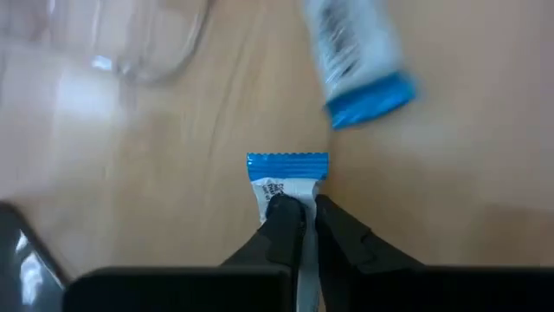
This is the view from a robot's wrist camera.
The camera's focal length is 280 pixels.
Of the two, the point at (x=454, y=232) and the point at (x=80, y=198), the farther is the point at (x=80, y=198).
In the real scene, the blue-and-white bar at (x=287, y=173) and the point at (x=409, y=87) are separated by 55 millimetres, point to point.
From the lens, the blue-and-white bar at (x=287, y=173) is about 107 millimetres away.
In camera coordinates, the point at (x=338, y=133) has a depth of 123 millimetres.
The range from the camera to the point at (x=409, y=87) is 103 millimetres.
As the crow flies, the point at (x=157, y=210) to the point at (x=235, y=219) is 44 millimetres.
The depth at the point at (x=157, y=210) is 145 millimetres.
From where the picture was taken, the point at (x=390, y=181) is about 117 millimetres away.
